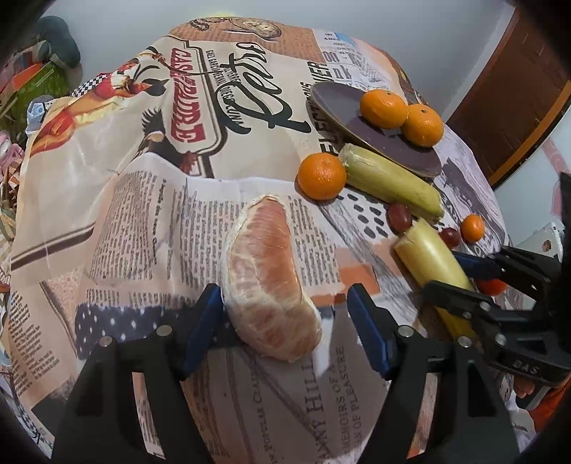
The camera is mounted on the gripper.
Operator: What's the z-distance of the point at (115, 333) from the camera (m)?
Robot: 0.09 m
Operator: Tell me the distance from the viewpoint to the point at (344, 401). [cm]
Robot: 9 cm
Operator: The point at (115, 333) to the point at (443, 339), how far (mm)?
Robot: 231 mm
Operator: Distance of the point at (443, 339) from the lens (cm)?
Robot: 12 cm
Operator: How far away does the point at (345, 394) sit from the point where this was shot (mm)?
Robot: 95 mm
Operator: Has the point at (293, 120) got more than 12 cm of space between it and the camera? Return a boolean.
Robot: true
